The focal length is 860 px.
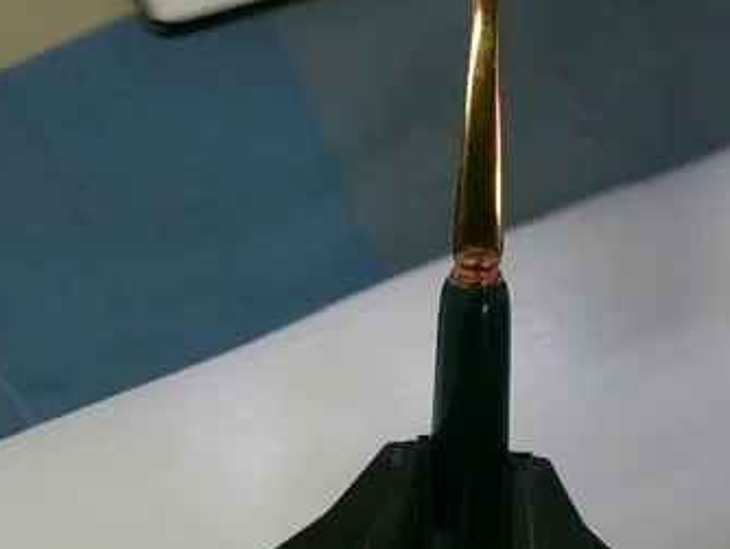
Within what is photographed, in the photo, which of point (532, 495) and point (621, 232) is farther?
point (621, 232)

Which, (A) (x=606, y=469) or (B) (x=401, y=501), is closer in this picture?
(B) (x=401, y=501)

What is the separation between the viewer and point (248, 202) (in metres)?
0.257

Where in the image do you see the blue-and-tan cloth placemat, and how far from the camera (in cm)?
[86,235], 26.5 cm

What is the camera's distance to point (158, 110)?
253mm

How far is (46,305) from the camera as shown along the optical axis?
0.896 ft

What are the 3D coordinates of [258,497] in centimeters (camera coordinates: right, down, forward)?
(-3.6, 7.7, 29.8)

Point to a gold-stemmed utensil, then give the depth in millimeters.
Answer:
[471, 368], 131 millimeters

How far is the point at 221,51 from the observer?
246 millimetres

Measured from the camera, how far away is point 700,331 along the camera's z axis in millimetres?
266

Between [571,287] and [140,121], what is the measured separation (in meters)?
0.133

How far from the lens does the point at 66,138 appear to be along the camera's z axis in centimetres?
25.8

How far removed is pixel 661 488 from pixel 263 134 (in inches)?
6.97

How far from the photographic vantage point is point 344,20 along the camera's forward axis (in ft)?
0.787

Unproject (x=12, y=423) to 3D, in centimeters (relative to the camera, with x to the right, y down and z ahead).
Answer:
(-11.1, 4.8, 28.8)

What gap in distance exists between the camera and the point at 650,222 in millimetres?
256

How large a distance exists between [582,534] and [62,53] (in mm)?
206

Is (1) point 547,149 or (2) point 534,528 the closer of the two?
(2) point 534,528

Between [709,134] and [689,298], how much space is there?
5.5 centimetres
